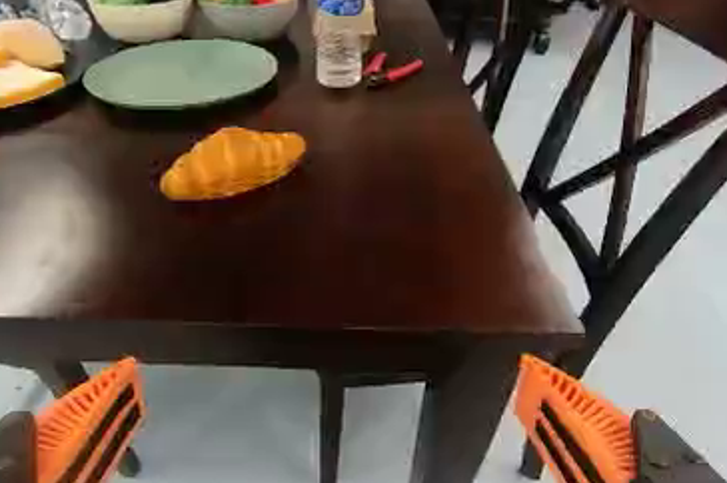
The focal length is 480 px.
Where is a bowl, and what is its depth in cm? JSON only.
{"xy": [142, 20], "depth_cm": 72.7}
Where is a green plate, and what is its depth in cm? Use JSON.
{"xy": [182, 74], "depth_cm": 65.1}
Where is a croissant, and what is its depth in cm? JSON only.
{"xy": [236, 160], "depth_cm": 42.0}
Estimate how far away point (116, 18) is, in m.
0.718
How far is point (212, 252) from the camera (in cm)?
37.1
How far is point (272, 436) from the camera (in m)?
1.015
